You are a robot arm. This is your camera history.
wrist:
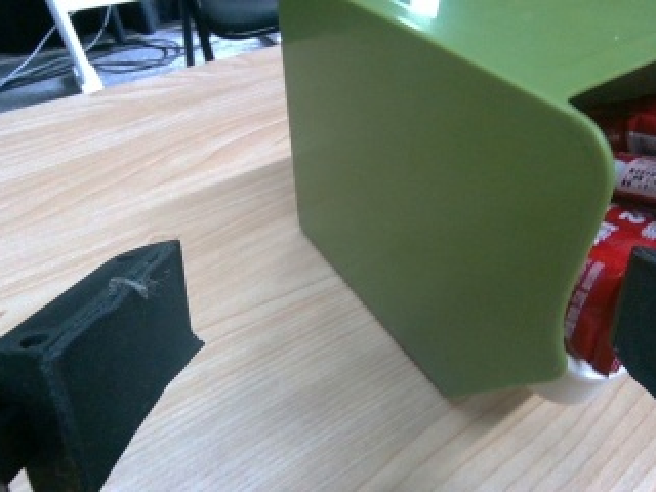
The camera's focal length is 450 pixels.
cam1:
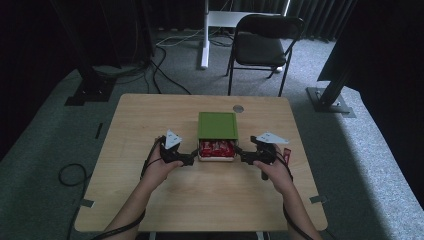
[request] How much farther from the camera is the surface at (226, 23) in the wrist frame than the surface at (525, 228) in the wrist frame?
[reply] Approximately 0.843 meters.
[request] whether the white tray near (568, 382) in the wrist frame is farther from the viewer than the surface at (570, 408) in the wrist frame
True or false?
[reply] False.
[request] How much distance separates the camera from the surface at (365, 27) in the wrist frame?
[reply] Approximately 0.125 meters.
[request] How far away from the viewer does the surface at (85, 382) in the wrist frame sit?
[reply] Approximately 0.063 meters.
